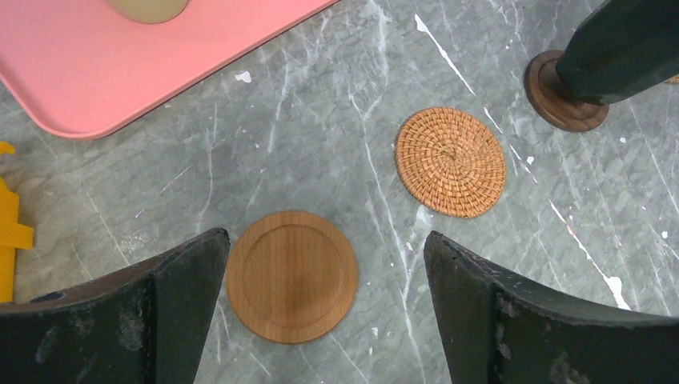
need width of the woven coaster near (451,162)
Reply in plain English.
It's about 10.1 centimeters across.
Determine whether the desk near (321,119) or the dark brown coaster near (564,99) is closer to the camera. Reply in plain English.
The desk is closest.
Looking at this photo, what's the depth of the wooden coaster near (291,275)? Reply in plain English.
The wooden coaster near (291,275) sits about 23.9 centimeters away.
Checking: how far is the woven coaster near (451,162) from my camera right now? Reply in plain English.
Somewhere near 28.9 centimeters.
